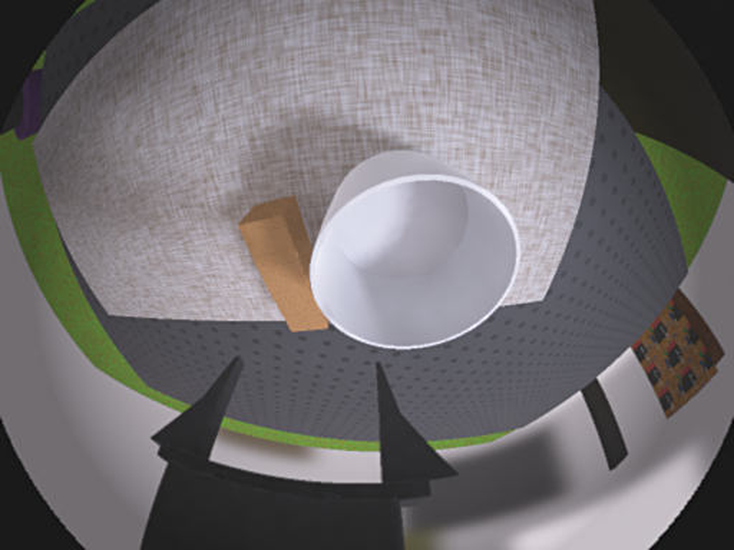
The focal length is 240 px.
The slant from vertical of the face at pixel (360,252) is 90 degrees.
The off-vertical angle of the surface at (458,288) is 2 degrees.
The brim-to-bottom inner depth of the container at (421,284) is 6.0 cm.
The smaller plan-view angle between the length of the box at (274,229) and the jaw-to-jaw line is 81 degrees.
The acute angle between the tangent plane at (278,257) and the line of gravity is 90 degrees.
